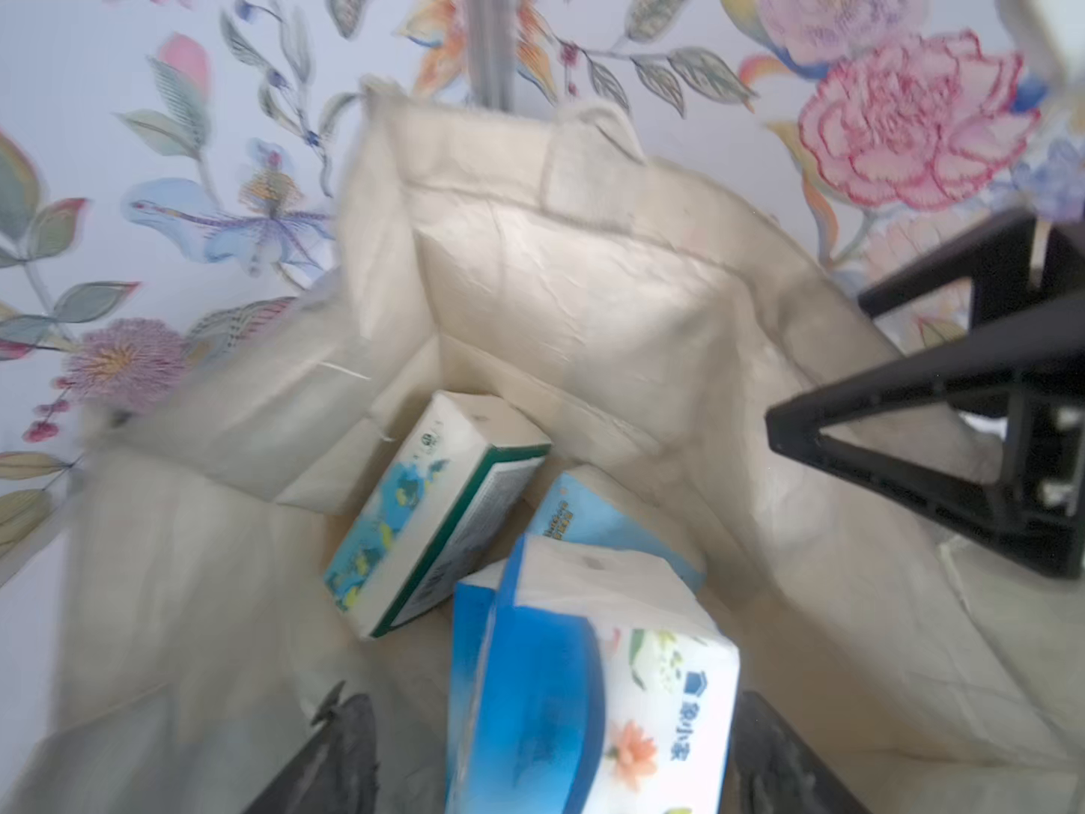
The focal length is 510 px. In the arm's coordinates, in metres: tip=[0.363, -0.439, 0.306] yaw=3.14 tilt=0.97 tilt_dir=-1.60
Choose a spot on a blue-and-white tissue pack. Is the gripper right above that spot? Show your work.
Blue-and-white tissue pack: pixel (584, 738)
Going straight down, the gripper lands at: (553, 725)
Error right in the picture: about 0.007 m
Error up in the picture: about -0.003 m
Picture right, in the arm's axes = (cos(yaw), sin(yaw)) = (cos(3.14), sin(3.14)) = (-1.000, 0.002)
Picture up, in the arm's axes = (-sin(yaw), cos(yaw)) = (-0.002, -1.000)
Move = error right * picture right + error up * picture up = 0.007 * (-1.000, 0.002) + (-0.003) * (-0.002, -1.000) = (-0.007, 0.003) m
Target = tip + move = (0.363, -0.439) + (-0.007, 0.003) = (0.356, -0.436) m
Distance to move = sqrt((-0.007)^2 + 0.003^2) = 0.008 m
Lined up (within 0.02 m)? 0.008 < 0.02, so yes
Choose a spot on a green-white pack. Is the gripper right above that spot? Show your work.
Green-white pack: pixel (436, 505)
Going straight down, the gripper lands at: (553, 725)
Error right in the picture: about -0.062 m
Error up in the picture: about 0.102 m
Picture right, in the arm's axes = (cos(yaw), sin(yaw)) = (cos(3.14), sin(3.14)) = (-1.000, 0.002)
Picture up, in the arm's axes = (-sin(yaw), cos(yaw)) = (-0.002, -1.000)
Move = error right * picture right + error up * picture up = -0.062 * (-1.000, 0.002) + 0.102 * (-0.002, -1.000) = (0.062, -0.102) m
Target = tip + move = (0.363, -0.439) + (0.062, -0.102) = (0.425, -0.541) m
Distance to move = sqrt(0.062^2 + (-0.102)^2) = 0.119 m
Lined up (within 0.02 m)? 0.119 >= 0.02, so no
